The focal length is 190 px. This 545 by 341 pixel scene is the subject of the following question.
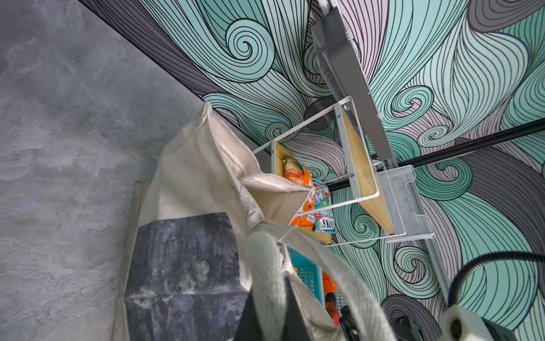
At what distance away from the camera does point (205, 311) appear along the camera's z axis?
20.1cm

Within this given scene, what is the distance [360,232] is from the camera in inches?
34.77

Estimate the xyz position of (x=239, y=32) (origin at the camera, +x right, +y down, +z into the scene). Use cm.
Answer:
(-6.7, -31.7, 45.2)

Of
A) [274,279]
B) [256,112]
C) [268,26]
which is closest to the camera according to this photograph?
[274,279]

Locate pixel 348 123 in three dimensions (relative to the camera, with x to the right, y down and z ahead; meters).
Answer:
(0.174, -0.105, 0.410)

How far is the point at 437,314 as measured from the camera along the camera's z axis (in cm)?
64.2

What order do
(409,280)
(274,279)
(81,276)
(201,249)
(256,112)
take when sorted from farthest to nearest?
1. (409,280)
2. (256,112)
3. (81,276)
4. (201,249)
5. (274,279)

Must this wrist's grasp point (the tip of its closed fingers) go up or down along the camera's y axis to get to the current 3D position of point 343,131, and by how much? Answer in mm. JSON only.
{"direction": "up", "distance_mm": 130}

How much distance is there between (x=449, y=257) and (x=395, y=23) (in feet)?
2.382

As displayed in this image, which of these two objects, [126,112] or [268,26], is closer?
[126,112]

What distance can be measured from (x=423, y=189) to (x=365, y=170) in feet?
2.061

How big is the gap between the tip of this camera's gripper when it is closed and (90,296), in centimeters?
32.9

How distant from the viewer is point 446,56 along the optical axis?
0.483 m

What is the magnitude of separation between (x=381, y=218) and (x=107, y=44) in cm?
66.7

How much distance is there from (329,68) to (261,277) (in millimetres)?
385

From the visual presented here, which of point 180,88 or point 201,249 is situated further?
point 180,88

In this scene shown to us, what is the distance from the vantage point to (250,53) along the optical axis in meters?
0.492

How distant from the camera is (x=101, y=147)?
0.335 m

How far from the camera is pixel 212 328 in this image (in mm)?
203

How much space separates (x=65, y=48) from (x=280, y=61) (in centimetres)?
43.2

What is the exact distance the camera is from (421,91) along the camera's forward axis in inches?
22.30

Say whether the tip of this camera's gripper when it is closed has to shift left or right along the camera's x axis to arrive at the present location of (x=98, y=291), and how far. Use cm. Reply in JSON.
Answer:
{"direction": "left", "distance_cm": 24.9}

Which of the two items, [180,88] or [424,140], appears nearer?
[180,88]

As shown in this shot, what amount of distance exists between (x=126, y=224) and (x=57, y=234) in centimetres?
8.2

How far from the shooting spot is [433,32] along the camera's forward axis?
441 mm

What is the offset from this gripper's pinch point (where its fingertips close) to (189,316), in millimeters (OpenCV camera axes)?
(-85, 92, 113)

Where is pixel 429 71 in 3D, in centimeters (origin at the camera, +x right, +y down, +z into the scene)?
(43.7, -26.4, 51.6)
